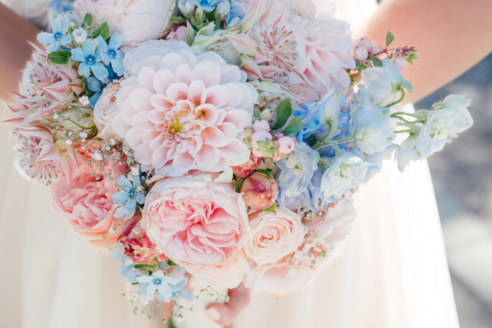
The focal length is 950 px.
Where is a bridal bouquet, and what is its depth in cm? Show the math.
Pixel: (213, 128)
Edges: (28, 64), (402, 166)
Apparent size = sqrt((402 - 28)**2 + (166 - 64)**2) = 388 px
Actual size ~ 22.6 cm
Depth = focal length * actual size / apparent size = 950 * 22.6 / 388 = 55.3 cm
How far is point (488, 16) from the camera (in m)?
0.713
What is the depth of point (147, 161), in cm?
54.6
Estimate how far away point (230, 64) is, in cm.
55.1
